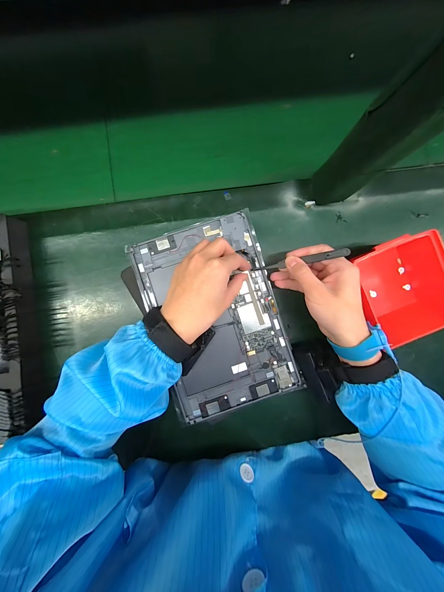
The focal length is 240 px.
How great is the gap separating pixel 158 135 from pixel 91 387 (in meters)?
0.369

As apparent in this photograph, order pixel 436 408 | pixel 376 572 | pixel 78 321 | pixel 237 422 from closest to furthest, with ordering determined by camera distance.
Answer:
pixel 376 572
pixel 436 408
pixel 78 321
pixel 237 422

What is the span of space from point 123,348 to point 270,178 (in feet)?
1.020

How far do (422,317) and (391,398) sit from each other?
0.168m

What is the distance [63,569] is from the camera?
17.4 cm

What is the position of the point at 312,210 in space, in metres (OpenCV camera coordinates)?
(0.136, -0.132, 0.356)

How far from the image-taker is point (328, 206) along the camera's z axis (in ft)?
1.179

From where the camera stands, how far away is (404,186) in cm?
35.9

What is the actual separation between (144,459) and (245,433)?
0.539 ft

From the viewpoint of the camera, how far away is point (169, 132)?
356mm

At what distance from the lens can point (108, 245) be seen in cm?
33.6

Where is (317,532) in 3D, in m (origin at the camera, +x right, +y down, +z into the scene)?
(0.097, 0.241, 0.263)

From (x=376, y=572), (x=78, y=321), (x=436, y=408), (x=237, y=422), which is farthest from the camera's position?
(x=237, y=422)

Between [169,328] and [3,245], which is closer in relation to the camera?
[169,328]

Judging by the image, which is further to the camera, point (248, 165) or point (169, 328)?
point (248, 165)

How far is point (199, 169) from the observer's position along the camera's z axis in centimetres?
35.9

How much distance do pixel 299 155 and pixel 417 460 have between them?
407 millimetres

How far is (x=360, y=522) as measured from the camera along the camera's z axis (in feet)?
0.826

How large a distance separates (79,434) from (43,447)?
0.103 ft

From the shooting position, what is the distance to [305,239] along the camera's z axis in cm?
35.8

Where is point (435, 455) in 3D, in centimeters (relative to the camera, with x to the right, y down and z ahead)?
(22.5, 16.8, 27.3)

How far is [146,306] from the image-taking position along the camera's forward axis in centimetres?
32.0

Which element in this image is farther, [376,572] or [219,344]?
[219,344]
